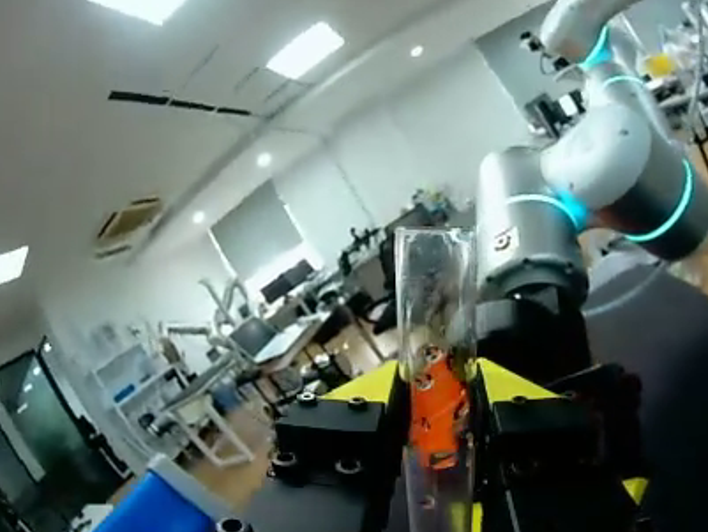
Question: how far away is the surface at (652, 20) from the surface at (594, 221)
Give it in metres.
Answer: 5.96 meters

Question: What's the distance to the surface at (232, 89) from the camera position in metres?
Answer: 2.77 meters

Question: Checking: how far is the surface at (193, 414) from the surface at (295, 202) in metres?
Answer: 3.14 meters

